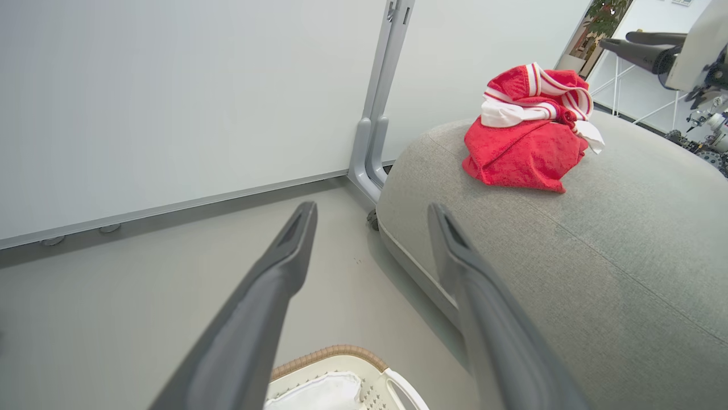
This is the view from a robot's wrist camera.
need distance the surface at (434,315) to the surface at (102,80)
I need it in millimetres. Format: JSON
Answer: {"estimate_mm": 705}
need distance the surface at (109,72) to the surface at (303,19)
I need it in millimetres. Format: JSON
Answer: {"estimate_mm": 319}
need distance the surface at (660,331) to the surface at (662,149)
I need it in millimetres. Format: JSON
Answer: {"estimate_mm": 640}
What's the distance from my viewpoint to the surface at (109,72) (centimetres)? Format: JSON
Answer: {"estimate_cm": 38.2}
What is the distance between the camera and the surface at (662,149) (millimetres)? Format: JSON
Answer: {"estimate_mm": 670}
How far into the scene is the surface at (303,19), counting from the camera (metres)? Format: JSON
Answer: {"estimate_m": 0.502}
